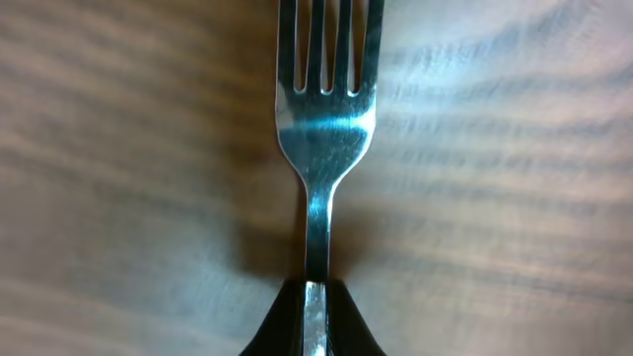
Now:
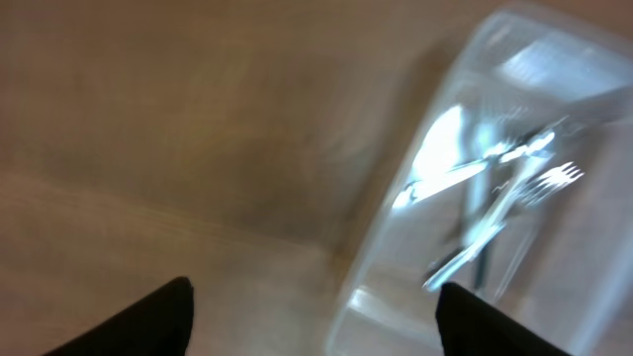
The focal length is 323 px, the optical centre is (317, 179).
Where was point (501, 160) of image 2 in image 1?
out of view
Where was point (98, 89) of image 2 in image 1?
out of view
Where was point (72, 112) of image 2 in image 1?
out of view
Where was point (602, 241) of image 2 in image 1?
out of view
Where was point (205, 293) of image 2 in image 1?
out of view
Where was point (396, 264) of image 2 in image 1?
out of view
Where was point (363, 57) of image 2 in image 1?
out of view
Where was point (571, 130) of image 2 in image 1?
out of view
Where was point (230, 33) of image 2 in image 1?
out of view
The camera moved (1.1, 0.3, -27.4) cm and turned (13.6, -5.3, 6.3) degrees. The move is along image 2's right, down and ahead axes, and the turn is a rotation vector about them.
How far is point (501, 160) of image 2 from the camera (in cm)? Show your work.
Match in image 1: out of view, so can't triangulate
Depth by eye ≈ 34.6 cm
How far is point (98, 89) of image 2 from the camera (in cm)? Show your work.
Match in image 1: out of view, so can't triangulate
Depth by eye ≈ 36.5 cm
